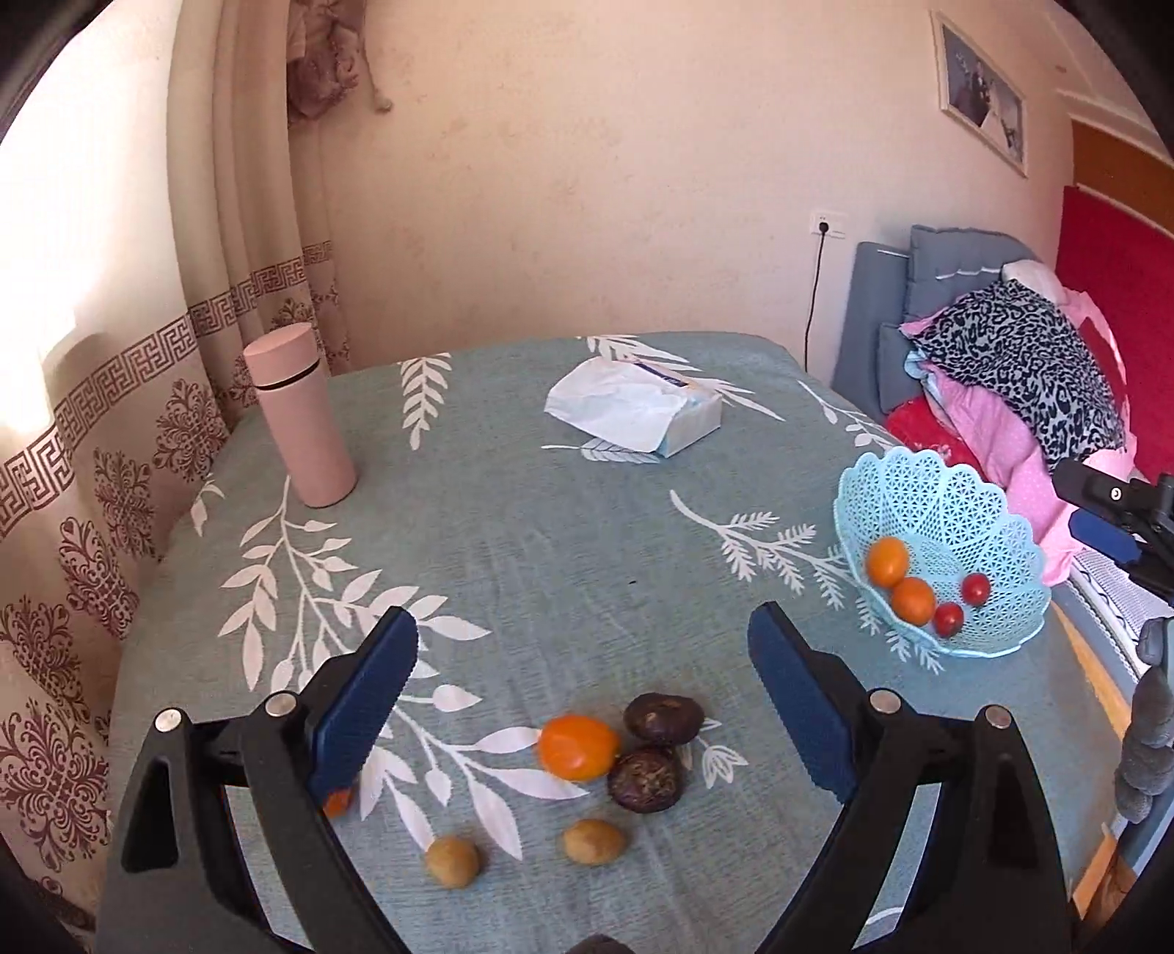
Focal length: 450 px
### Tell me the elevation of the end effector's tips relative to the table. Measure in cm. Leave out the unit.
14.2

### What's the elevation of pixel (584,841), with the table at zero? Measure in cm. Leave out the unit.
2.2

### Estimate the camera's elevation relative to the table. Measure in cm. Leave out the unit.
25.3

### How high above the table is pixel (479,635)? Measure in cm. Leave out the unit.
0.0

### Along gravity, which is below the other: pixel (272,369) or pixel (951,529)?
pixel (951,529)

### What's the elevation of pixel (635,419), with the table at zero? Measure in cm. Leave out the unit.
3.9

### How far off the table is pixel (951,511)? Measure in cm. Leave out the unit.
3.1

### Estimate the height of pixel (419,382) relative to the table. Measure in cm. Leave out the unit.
1.7

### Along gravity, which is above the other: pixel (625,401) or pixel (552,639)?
pixel (625,401)

